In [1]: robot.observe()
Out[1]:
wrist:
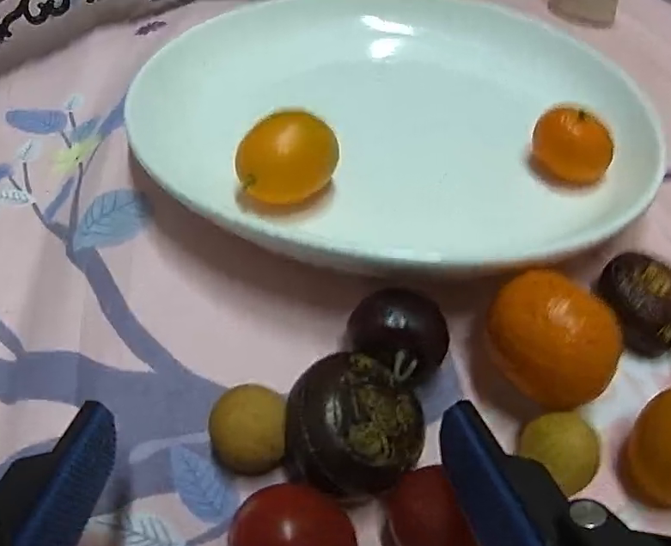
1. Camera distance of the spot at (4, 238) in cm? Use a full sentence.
The z-distance from the camera to the spot at (4, 238) is 20.5 cm.
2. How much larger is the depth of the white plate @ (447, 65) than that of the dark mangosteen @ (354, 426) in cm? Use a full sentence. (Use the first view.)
Depth-wise, the white plate @ (447, 65) exceeds the dark mangosteen @ (354, 426) by 17.5 cm.
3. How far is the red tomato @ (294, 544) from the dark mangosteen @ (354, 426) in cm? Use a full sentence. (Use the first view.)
A straight line from the red tomato @ (294, 544) to the dark mangosteen @ (354, 426) would be 3.2 cm long.
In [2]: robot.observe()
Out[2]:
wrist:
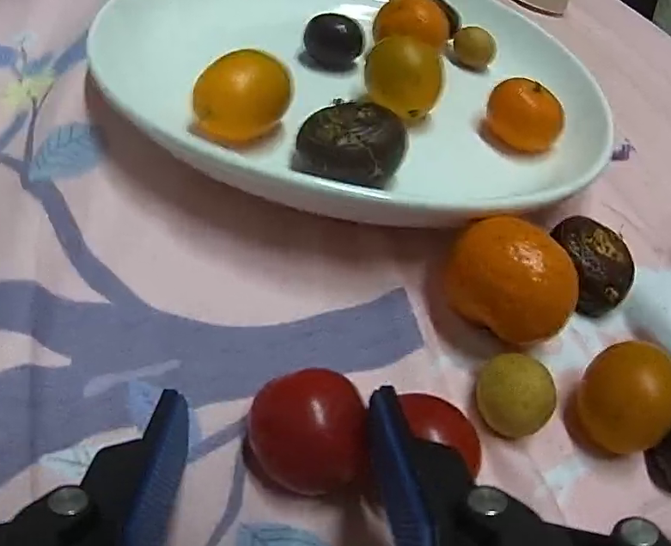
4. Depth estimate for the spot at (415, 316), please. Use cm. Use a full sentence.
Measured from the camera, the spot at (415, 316) is 17.4 cm away.
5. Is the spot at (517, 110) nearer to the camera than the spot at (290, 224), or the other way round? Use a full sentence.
Measured from the camera, the closer of the spot at (290, 224) and the spot at (517, 110) is the spot at (290, 224).
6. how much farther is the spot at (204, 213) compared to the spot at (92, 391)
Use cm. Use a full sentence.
Behind the spot at (92, 391), at a greater camera distance, sits the spot at (204, 213), by 5.2 cm.
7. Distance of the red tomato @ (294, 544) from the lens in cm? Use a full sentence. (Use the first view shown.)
From the lens, the red tomato @ (294, 544) is about 10.9 cm away.
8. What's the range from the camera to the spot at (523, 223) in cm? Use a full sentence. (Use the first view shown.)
The distance from the camera to the spot at (523, 223) is 20.4 cm.
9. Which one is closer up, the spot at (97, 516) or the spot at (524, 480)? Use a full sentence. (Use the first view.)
For the spot at (97, 516) versus the spot at (524, 480), closer to the camera is the spot at (524, 480).
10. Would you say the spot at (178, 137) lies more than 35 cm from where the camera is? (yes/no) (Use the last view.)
no
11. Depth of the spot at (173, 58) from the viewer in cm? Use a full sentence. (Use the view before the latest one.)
The z-distance from the camera to the spot at (173, 58) is 25.7 cm.
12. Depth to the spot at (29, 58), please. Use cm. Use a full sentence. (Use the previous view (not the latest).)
The spot at (29, 58) has a depth from the camera of 34.6 cm.
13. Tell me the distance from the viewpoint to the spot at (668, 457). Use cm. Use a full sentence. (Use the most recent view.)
The camera's distance to the spot at (668, 457) comes out to 14.5 cm.
